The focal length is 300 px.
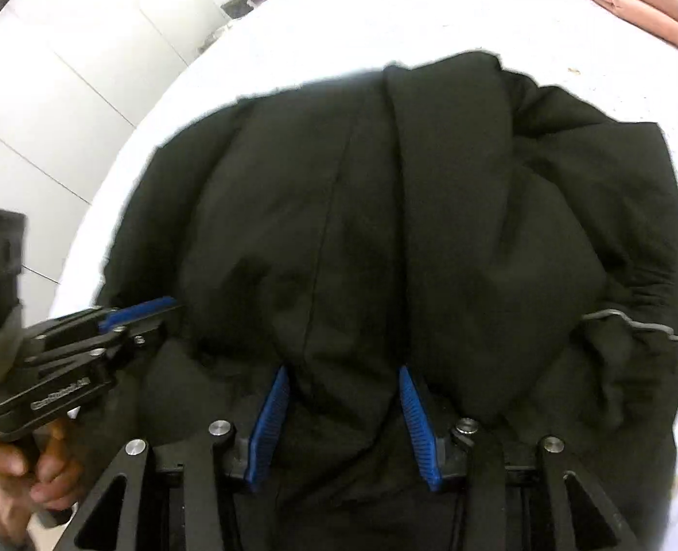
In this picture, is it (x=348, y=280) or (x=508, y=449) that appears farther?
(x=348, y=280)

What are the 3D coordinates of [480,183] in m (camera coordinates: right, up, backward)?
(0.051, 0.034, -0.097)

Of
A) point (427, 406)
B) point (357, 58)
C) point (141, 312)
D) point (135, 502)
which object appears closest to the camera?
point (135, 502)

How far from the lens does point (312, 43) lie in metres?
0.353

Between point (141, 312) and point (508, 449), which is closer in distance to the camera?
point (508, 449)

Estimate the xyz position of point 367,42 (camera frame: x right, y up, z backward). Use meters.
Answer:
(0.033, 0.304, -0.303)

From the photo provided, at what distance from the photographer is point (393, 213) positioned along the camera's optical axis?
111mm

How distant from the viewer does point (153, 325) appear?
15.1 cm

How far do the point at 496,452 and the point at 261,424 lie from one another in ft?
0.215

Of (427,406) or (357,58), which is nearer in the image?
(427,406)

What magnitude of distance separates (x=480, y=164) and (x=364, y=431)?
11.3 cm

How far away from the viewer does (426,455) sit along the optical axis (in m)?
0.069

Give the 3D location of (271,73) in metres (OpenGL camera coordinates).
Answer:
(-0.094, 0.280, -0.341)

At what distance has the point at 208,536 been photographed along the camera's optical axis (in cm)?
3.7

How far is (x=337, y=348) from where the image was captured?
0.111 meters

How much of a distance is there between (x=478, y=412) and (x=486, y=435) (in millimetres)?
32

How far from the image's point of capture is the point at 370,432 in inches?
4.29

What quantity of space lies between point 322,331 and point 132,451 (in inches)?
3.12

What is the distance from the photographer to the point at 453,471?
0.059 m

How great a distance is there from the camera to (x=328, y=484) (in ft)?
0.356

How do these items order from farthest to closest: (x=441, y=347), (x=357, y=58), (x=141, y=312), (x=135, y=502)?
1. (x=357, y=58)
2. (x=141, y=312)
3. (x=441, y=347)
4. (x=135, y=502)

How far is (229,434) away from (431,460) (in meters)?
0.055
